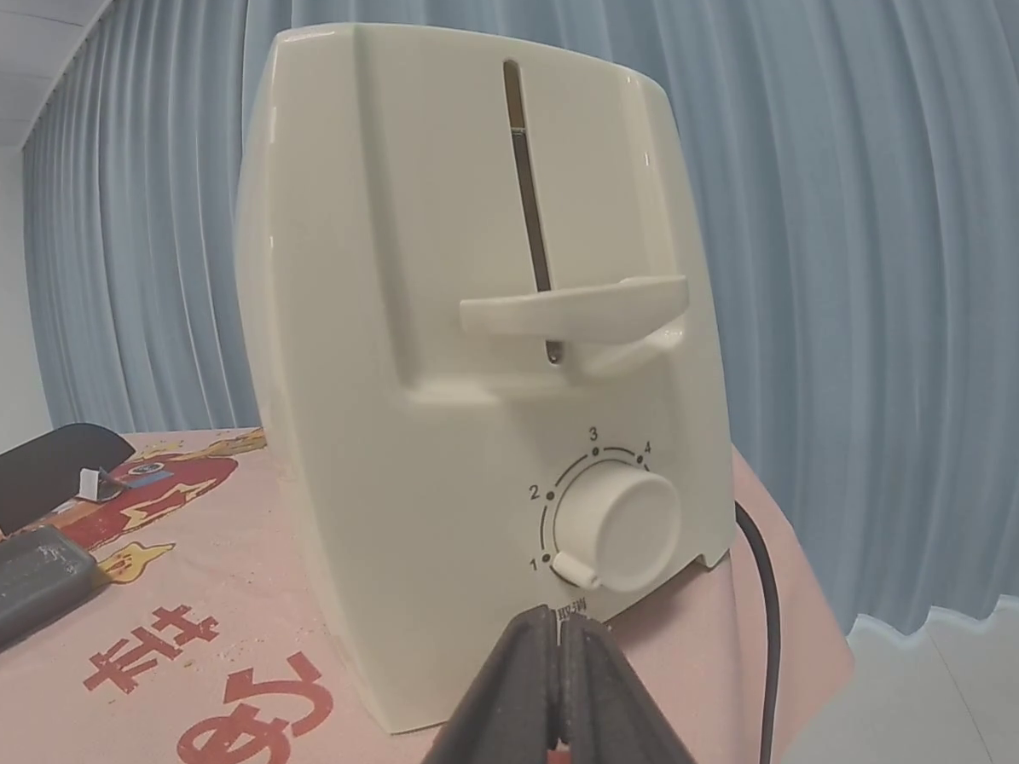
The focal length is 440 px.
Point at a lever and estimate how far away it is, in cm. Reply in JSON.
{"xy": [599, 315], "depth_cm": 8.0}
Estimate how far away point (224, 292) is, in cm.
110.6
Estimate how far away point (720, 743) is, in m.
0.076
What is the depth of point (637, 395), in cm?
10.6
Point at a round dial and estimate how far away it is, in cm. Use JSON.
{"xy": [616, 528], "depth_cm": 9.0}
